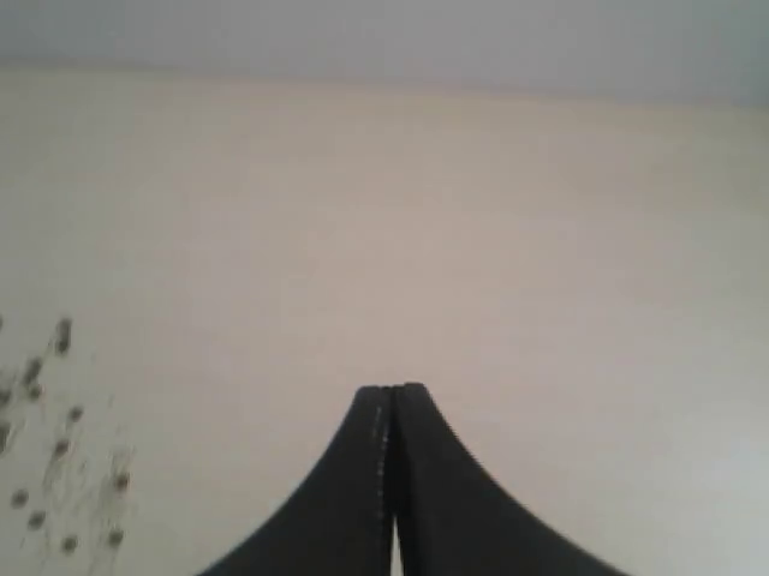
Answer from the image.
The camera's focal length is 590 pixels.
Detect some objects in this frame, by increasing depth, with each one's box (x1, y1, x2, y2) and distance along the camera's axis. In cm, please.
1. small dark bean: [61, 535, 78, 556], 38.2 cm
2. small dark bean: [107, 528, 125, 548], 38.5 cm
3. small dark bean: [28, 510, 46, 530], 38.7 cm
4. small dark bean: [11, 488, 29, 509], 39.2 cm
5. small dark bean: [113, 472, 130, 492], 40.2 cm
6. small dark bean: [67, 406, 84, 422], 42.0 cm

